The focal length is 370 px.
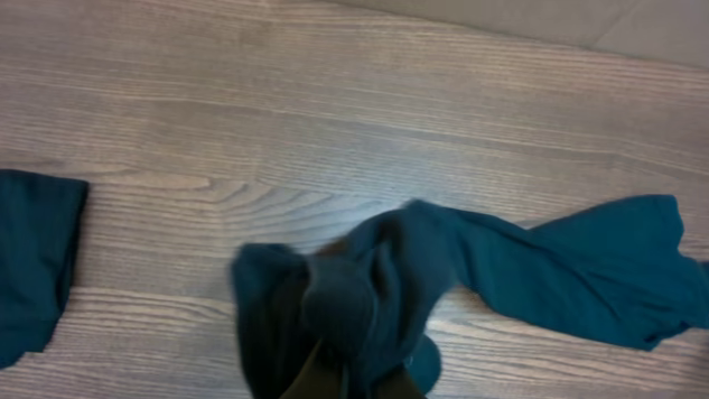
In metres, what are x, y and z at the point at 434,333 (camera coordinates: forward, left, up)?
(0.380, -0.083, -0.140)

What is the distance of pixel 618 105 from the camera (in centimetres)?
48.5

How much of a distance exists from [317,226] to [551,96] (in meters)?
0.35

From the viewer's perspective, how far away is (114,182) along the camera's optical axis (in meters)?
0.38

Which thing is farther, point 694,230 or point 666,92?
point 666,92

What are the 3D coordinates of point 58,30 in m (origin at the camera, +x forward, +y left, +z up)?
(0.413, 0.336, 0.192)

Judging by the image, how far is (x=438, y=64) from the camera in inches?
18.33

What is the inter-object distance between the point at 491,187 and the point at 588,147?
15.2 centimetres

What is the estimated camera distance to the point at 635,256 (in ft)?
1.38

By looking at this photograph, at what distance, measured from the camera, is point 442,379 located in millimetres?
369

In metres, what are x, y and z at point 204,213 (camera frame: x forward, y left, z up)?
(0.381, 0.157, -0.015)

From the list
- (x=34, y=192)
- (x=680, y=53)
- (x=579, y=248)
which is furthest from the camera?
(x=680, y=53)

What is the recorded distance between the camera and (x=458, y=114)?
45.0 cm

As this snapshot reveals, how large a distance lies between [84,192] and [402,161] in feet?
1.08

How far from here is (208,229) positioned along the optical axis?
1.240 feet

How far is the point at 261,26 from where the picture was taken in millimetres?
448

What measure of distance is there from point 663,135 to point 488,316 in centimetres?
35.7

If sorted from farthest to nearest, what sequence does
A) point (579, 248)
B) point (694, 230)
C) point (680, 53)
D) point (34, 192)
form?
1. point (680, 53)
2. point (694, 230)
3. point (579, 248)
4. point (34, 192)

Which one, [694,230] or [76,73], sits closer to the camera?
[76,73]

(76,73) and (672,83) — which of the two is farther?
(672,83)

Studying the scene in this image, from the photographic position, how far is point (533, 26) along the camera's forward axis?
476 mm

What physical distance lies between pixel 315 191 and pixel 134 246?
0.623 feet

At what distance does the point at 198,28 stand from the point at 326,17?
0.16 meters
